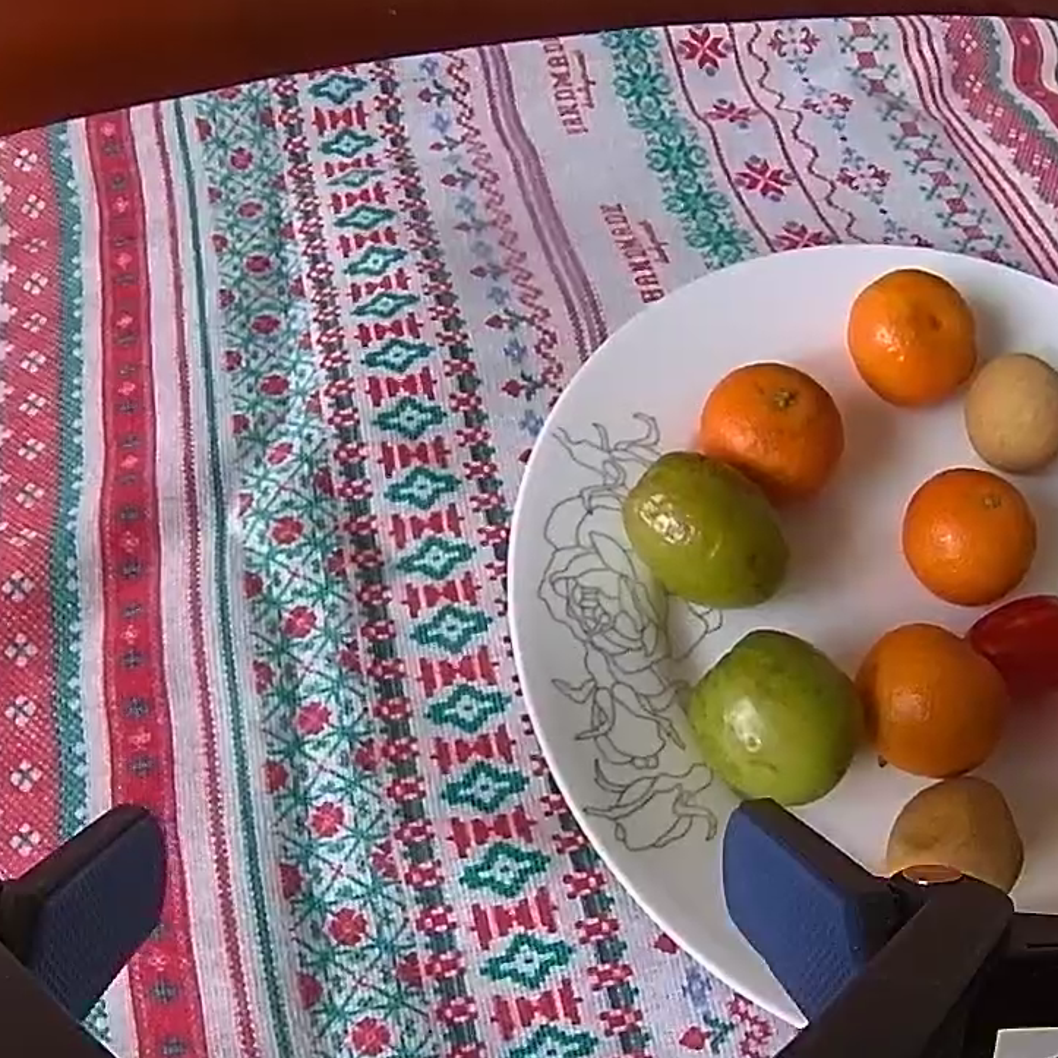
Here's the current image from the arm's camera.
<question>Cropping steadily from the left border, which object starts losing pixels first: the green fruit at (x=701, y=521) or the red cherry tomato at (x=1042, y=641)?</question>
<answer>The green fruit</answer>
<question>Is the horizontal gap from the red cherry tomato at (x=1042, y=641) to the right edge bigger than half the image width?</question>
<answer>No</answer>
